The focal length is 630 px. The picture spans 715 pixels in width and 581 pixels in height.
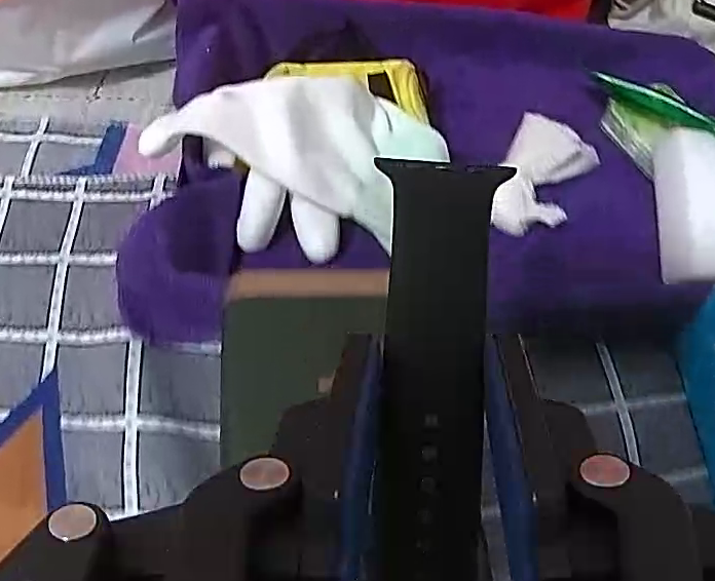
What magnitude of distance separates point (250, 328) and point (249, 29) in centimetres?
20.7

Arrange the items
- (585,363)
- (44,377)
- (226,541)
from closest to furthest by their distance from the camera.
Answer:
1. (226,541)
2. (44,377)
3. (585,363)

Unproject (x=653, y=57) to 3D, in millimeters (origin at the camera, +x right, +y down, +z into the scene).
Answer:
(199, -154, 371)

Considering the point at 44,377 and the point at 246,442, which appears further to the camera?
the point at 44,377

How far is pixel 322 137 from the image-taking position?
0.884 ft

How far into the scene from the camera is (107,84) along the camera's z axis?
340mm

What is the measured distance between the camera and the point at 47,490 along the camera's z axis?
225 millimetres

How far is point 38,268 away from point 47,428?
0.079m

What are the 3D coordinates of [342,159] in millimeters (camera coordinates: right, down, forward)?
(-7, -57, 275)

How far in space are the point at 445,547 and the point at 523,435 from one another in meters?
0.032

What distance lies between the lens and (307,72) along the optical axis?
327mm

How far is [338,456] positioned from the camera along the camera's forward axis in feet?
0.285

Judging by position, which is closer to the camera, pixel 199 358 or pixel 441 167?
pixel 441 167

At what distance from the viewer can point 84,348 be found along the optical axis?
258 mm

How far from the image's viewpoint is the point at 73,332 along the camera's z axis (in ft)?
0.860

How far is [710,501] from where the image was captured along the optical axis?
246mm

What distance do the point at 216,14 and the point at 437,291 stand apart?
0.269m

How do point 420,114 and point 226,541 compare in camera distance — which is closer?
point 226,541

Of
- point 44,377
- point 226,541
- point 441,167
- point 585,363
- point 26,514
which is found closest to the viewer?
point 226,541

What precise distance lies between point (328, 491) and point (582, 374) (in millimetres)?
224

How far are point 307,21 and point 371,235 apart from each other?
0.496 ft

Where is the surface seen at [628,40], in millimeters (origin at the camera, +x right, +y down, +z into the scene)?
(180, -164, 370)

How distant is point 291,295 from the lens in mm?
216
